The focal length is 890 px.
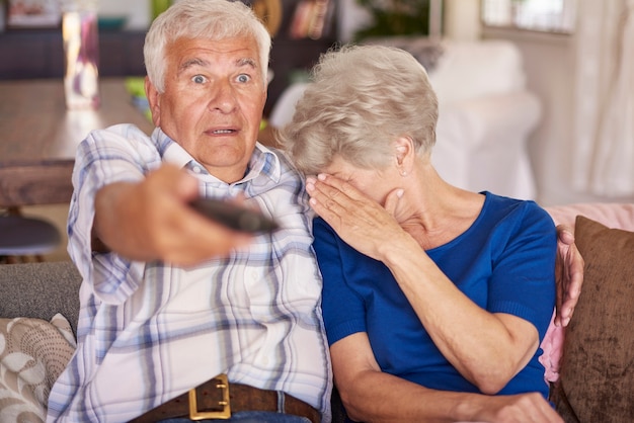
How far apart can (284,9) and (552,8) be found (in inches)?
101

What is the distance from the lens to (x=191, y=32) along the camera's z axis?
65.2 inches

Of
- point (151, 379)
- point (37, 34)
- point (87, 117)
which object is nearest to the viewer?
point (151, 379)

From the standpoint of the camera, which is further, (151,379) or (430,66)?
(430,66)

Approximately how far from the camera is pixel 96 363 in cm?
155

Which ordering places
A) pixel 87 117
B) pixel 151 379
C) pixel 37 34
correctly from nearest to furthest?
pixel 151 379 → pixel 87 117 → pixel 37 34

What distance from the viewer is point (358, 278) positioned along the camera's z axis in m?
1.71

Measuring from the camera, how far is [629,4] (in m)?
3.76

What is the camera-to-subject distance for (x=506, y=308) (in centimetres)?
159

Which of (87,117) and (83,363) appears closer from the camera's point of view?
(83,363)

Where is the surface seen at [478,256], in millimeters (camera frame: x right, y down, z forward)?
(300, 84, 1661)

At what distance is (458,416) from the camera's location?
152cm

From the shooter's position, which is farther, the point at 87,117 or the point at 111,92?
the point at 111,92

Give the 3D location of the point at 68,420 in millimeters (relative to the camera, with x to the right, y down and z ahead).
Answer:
(-436, 366, 1566)

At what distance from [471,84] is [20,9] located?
359 cm

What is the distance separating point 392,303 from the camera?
168cm

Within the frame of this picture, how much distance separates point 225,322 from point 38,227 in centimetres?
184

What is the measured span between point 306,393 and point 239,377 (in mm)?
135

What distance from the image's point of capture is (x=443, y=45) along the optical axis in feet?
15.3

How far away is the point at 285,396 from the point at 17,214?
2.56m

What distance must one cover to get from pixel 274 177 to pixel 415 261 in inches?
13.4

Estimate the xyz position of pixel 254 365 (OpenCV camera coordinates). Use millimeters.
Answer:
(-110, 274, 1586)

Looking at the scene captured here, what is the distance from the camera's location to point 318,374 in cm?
165
